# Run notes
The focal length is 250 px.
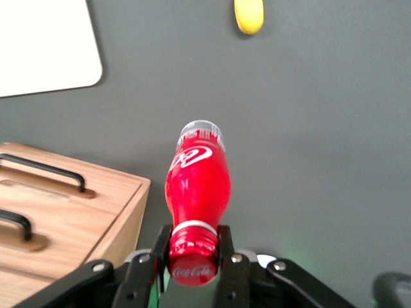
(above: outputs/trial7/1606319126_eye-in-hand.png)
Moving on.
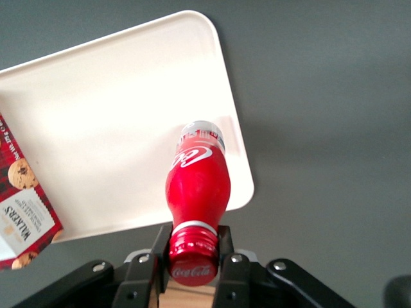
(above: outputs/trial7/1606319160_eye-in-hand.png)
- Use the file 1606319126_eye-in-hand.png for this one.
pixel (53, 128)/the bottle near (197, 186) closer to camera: The bottle near (197, 186)
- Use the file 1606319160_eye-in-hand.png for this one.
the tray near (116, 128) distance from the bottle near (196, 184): 230 mm
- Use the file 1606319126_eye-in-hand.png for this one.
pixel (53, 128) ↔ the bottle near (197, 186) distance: 524 mm
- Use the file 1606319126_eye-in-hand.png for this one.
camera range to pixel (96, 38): 490 mm
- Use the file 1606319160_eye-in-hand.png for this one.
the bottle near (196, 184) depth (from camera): 154 mm
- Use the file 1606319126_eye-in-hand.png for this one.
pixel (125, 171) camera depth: 576 mm
